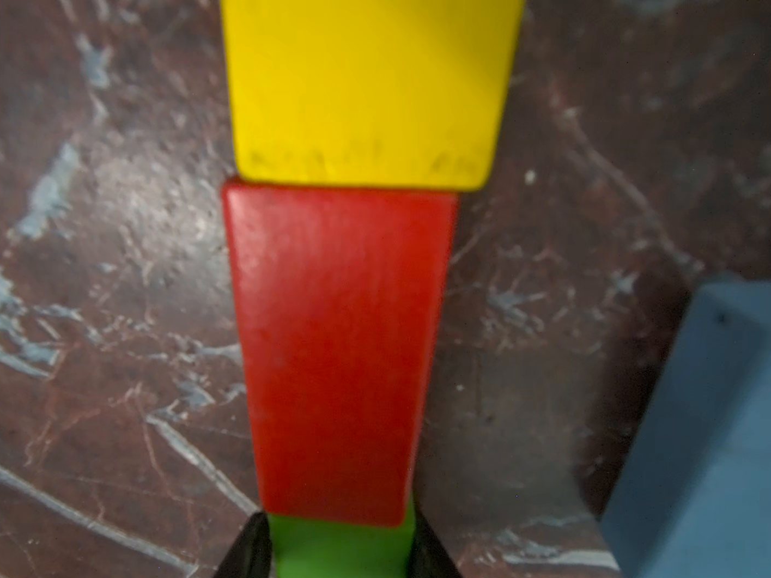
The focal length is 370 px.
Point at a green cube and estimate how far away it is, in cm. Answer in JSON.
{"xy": [341, 566], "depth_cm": 8.4}
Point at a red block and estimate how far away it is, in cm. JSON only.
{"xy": [335, 351], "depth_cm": 5.4}
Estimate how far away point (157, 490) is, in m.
0.10
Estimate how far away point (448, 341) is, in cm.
7.0
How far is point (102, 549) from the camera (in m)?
0.12
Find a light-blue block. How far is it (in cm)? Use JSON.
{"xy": [746, 442], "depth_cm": 5.7}
